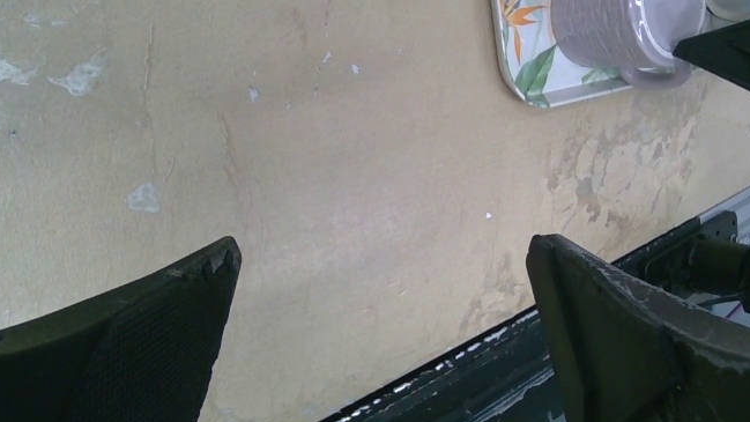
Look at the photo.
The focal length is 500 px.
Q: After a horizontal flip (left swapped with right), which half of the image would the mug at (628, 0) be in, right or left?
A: Left
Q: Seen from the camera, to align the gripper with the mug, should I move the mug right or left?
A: Left
